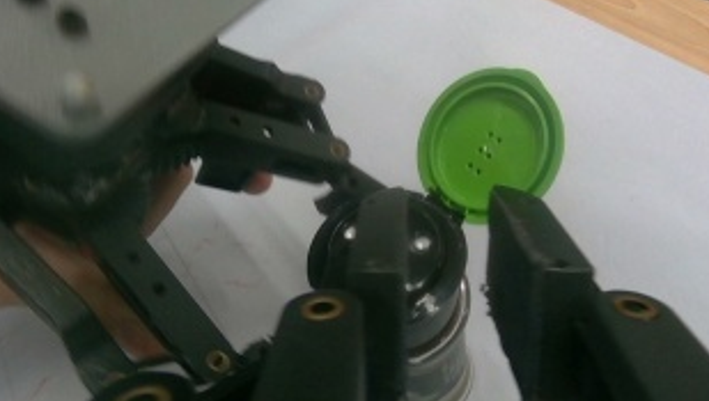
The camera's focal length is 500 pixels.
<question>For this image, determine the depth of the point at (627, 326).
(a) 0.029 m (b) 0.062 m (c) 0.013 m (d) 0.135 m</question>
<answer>b</answer>
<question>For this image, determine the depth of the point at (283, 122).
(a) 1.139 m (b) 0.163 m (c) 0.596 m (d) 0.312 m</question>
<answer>b</answer>
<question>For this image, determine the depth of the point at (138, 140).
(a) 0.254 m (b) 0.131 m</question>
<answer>b</answer>
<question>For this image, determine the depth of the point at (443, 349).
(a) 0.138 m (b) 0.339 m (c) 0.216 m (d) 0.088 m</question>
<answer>a</answer>
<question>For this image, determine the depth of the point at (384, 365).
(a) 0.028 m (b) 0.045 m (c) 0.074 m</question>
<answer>c</answer>
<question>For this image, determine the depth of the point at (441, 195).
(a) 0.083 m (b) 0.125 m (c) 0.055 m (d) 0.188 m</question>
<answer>b</answer>
